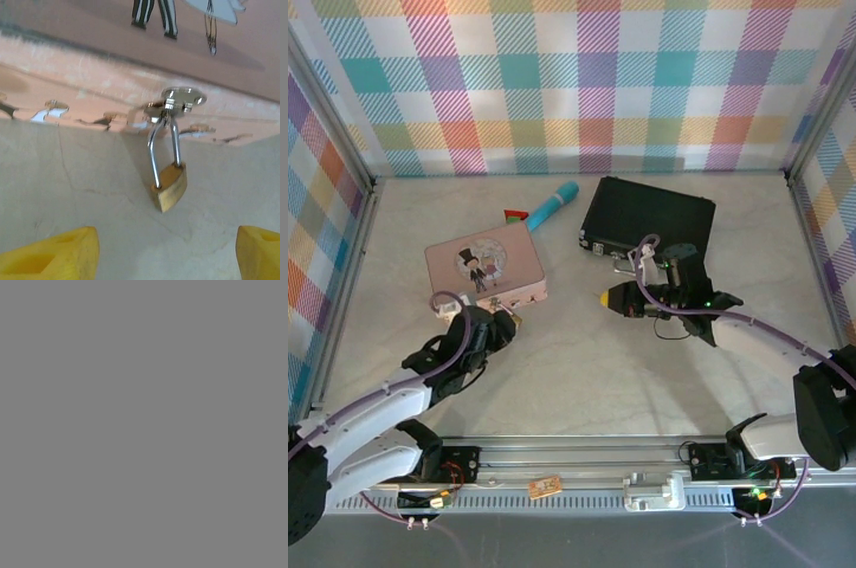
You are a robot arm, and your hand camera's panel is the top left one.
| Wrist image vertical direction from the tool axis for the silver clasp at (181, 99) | Up |
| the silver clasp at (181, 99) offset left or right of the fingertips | 0.7 cm to the right |
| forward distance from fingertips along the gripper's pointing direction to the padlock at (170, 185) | 6.1 cm |
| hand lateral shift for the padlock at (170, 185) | 0.3 cm to the right |
